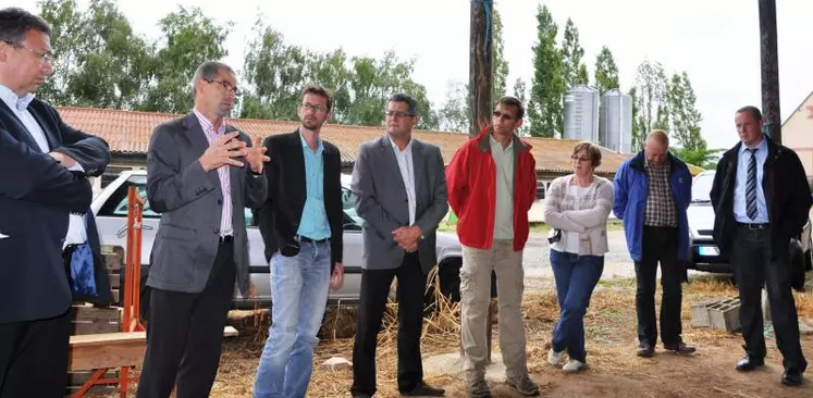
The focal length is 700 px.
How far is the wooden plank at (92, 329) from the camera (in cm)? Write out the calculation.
Edge pixels: (73, 328), (119, 328)
Physical size ≈ 28.0 cm
Size in pixels = 119 - 73 = 46 px
Distance = focal length × physical size / size in pixels = 700 × 28.0 / 46 = 426.1 cm
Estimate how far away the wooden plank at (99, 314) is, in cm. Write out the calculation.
Edge pixels: (73, 313), (120, 312)
Physical size ≈ 29.5 cm
Size in pixels = √((120 - 73)² + (313 - 312)²) = 47 px
Distance = focal length × physical size / size in pixels = 700 × 29.5 / 47 = 439.4 cm
